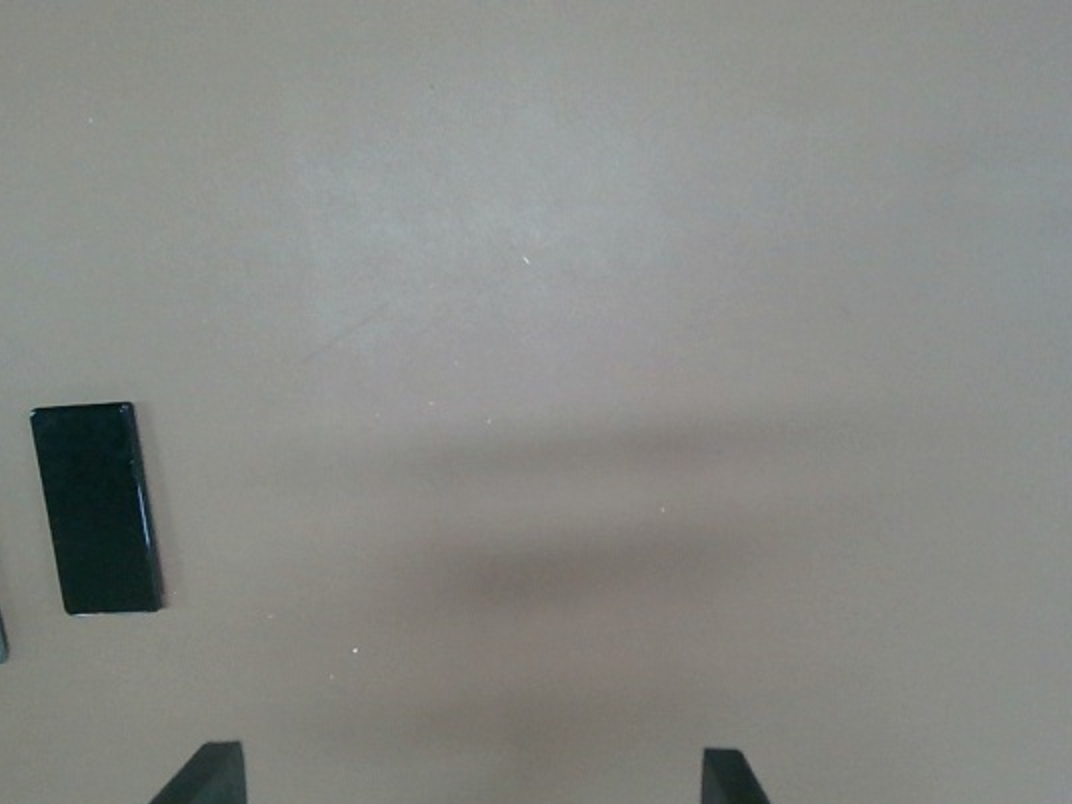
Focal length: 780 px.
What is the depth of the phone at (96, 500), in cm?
58.0
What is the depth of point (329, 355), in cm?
54.5
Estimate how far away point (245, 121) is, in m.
0.51
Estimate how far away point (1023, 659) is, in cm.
59.2
